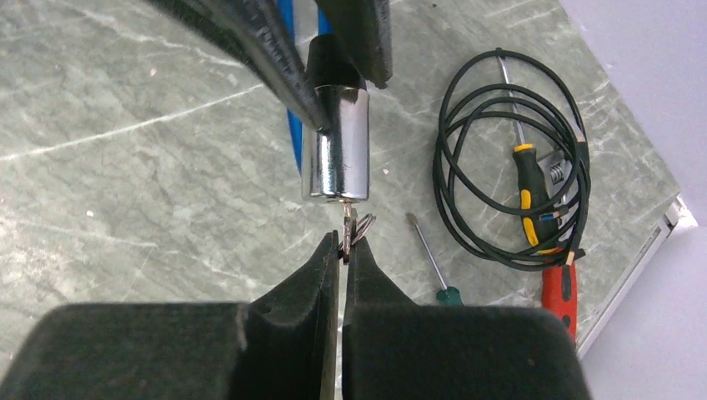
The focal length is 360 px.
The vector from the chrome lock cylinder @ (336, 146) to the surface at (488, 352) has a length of 9.7 cm.
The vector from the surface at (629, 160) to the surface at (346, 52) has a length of 41.5 cm.
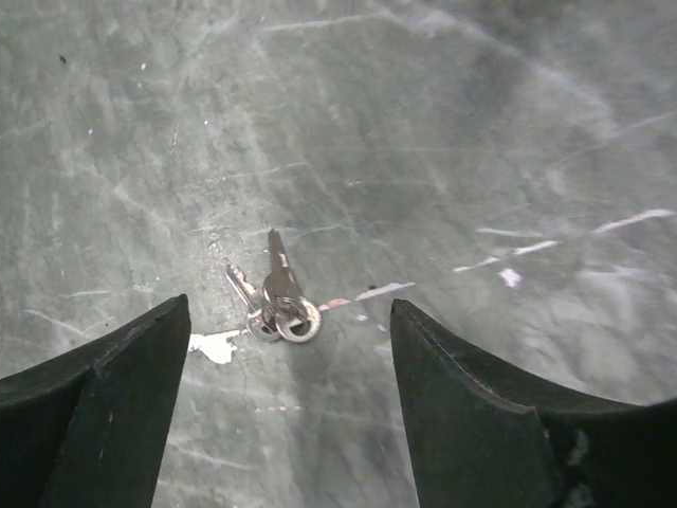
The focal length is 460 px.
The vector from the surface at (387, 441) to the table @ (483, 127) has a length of 13.5 cm.
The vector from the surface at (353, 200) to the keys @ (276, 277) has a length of 4.8 cm.
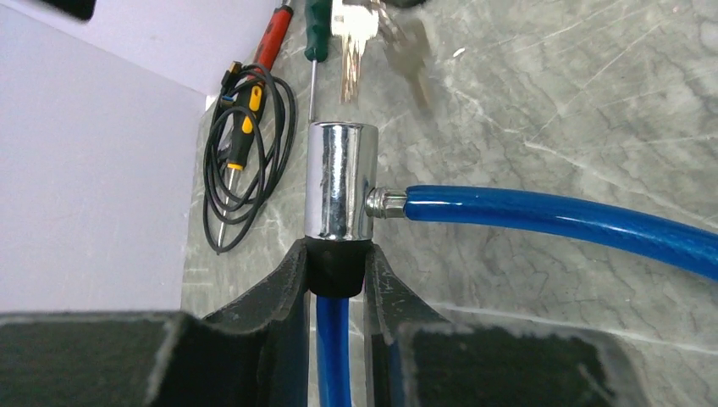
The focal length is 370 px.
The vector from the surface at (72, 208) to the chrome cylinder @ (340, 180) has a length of 45.6 cm.
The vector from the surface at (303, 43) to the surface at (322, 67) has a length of 6.7 cm.
